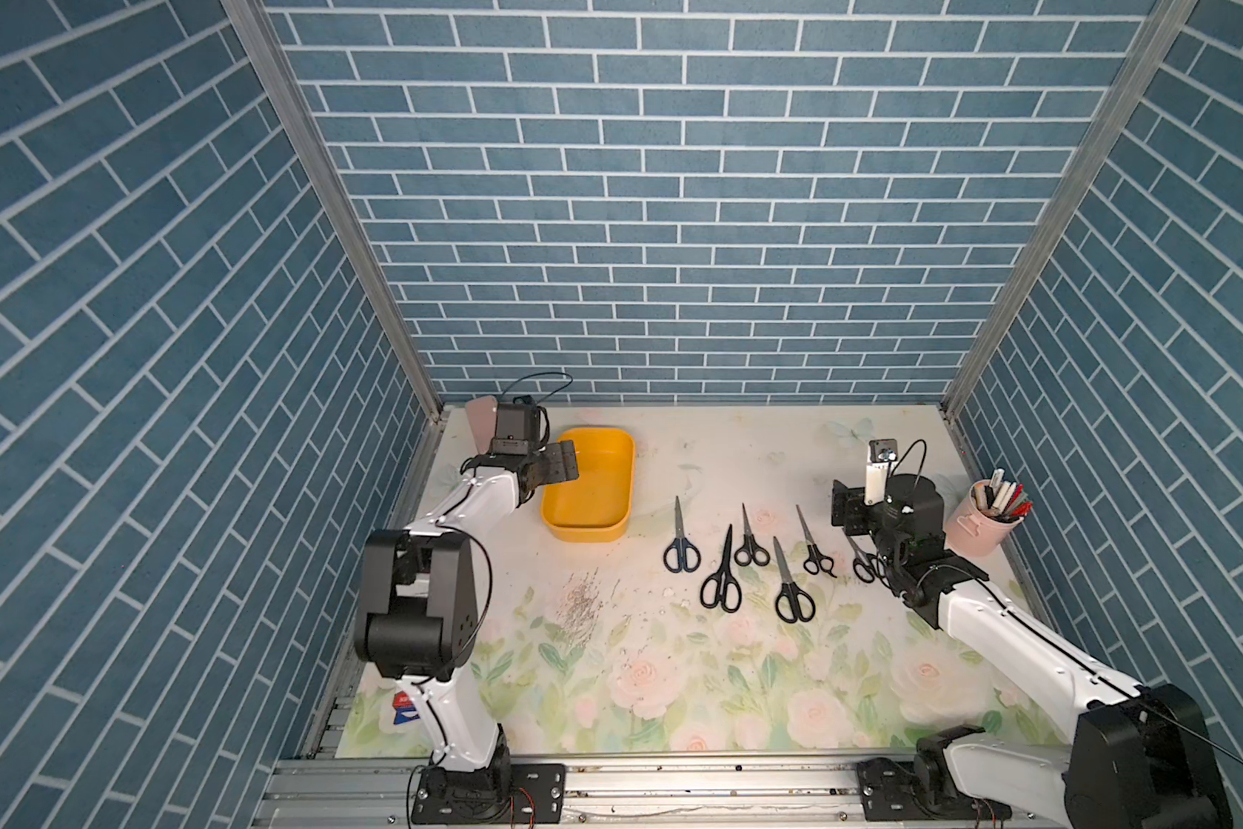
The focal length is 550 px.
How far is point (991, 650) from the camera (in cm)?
54.4
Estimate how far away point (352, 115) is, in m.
0.81
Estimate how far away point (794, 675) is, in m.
0.87
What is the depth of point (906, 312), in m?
1.09
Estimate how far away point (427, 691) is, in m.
0.54
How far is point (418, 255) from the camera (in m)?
0.98
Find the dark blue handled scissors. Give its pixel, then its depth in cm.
(681, 555), 99.1 cm
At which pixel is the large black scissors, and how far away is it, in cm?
(722, 588), 94.8 cm
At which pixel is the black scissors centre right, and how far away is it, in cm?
(793, 604), 93.0 cm
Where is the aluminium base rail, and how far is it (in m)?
(640, 796), 0.767 m
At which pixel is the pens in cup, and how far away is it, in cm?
(1007, 499), 95.5 cm
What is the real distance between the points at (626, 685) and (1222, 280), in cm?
95.1
